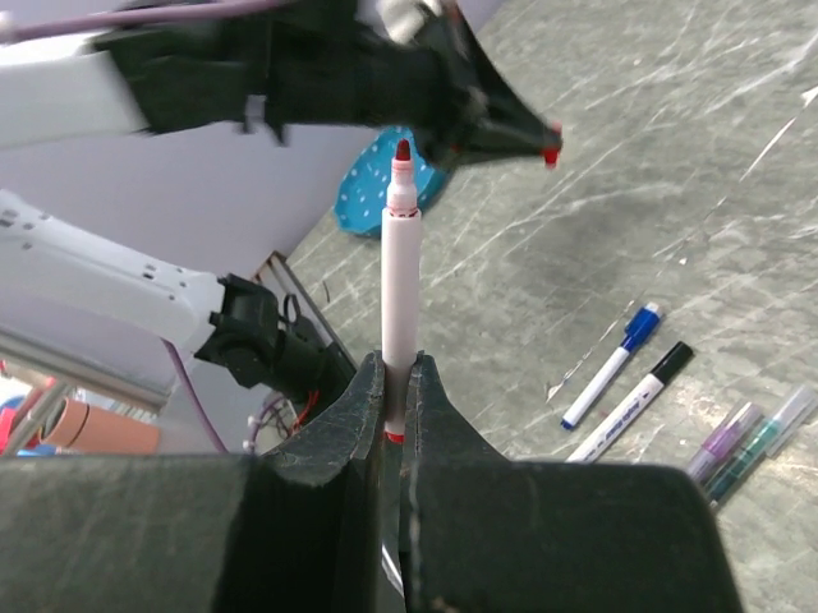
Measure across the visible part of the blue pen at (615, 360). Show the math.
True span ≈ 10.9 cm
Edge pixels: (565, 428), (657, 305)
Span in the image = √((657 − 565)² + (428 − 305)²) = 154 px
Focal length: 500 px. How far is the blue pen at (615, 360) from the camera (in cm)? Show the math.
Distance from the camera = focal length × true span ÷ span in the image = 500 × 10.9 ÷ 154 = 35.4 cm
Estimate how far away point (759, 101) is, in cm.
40.0
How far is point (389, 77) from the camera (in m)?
0.318
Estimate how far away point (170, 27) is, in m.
0.268
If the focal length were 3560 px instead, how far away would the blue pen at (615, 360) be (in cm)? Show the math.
Distance from the camera = focal length × true span ÷ span in the image = 3560 × 10.9 ÷ 154 = 252.0 cm
